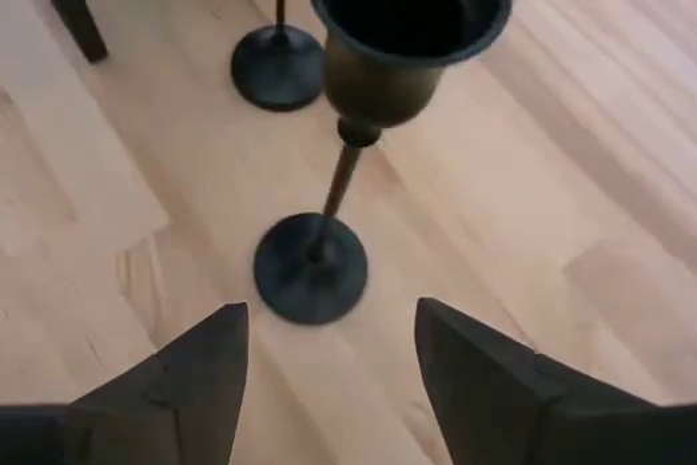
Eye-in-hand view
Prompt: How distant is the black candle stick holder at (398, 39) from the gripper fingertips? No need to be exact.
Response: 6 centimetres.

